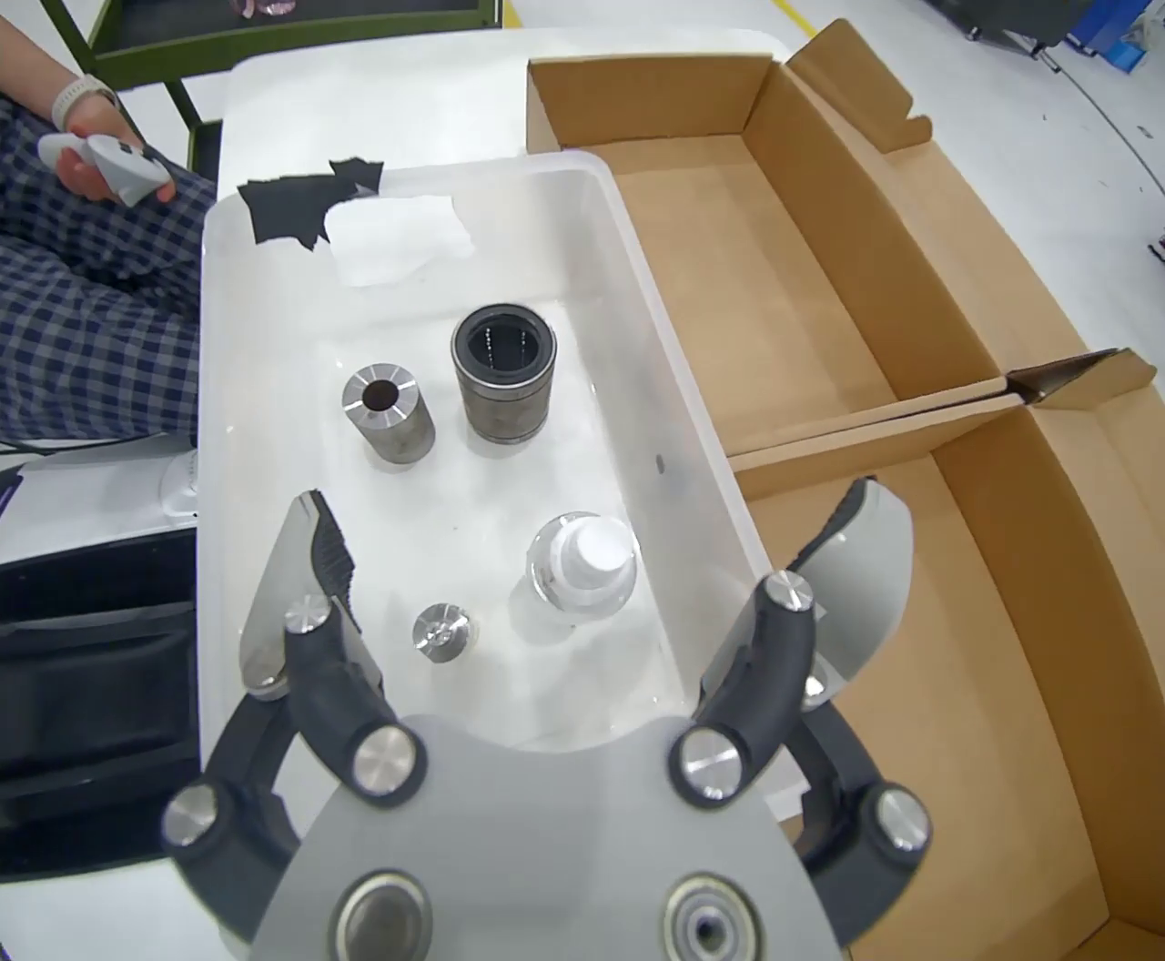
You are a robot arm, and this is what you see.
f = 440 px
The estimated width of the small metal stud is 0.025 meters.
The depth of the small metal stud is 0.189 meters.
